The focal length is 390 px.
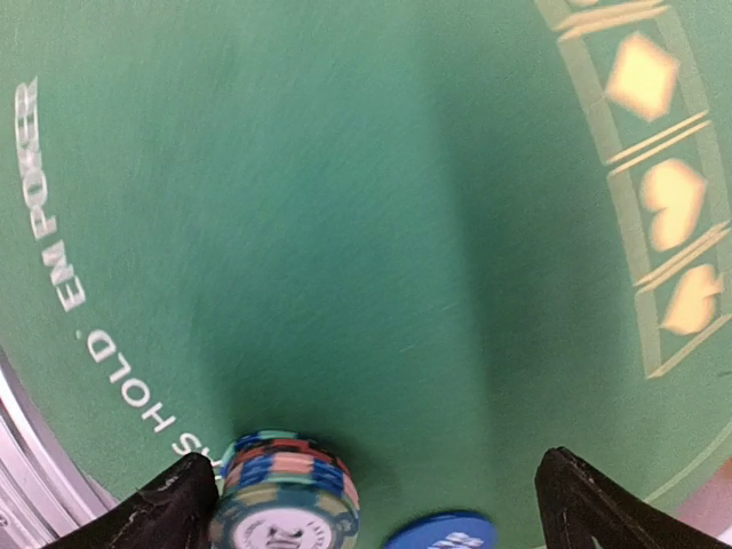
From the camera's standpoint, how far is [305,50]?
86 mm

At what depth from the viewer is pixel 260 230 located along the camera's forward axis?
96 mm

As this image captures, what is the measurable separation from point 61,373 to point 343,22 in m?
0.138

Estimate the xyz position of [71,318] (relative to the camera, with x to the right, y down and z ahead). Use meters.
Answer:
(-0.092, 0.014, 0.095)

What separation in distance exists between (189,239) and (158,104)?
37 mm

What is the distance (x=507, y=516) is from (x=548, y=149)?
0.140 metres

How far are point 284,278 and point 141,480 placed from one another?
97mm

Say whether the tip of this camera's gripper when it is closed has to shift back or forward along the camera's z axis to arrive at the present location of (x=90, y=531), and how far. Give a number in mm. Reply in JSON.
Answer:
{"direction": "back", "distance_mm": 42}

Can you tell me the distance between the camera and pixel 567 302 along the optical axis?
11.0 cm

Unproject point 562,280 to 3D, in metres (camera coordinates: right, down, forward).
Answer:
(0.058, 0.003, 0.108)

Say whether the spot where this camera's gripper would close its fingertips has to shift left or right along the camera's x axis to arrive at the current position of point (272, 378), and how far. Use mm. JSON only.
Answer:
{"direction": "left", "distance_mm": 30}

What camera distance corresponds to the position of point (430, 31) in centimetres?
8.8

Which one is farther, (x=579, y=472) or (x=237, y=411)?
(x=237, y=411)

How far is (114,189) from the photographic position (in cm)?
8.8

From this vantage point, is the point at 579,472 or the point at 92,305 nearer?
the point at 579,472

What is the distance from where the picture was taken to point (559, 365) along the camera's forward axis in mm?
116

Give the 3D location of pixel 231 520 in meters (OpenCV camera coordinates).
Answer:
(-0.035, 0.062, 0.079)

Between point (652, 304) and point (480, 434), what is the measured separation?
0.078m

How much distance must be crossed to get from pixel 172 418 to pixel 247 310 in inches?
1.84

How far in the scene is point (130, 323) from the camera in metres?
0.097

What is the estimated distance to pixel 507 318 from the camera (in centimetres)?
10.9

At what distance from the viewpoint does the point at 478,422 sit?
11.7 centimetres

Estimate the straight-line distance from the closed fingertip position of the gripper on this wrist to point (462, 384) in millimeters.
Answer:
39

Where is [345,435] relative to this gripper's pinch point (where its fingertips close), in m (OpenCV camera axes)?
(-0.009, -0.004, 0.021)
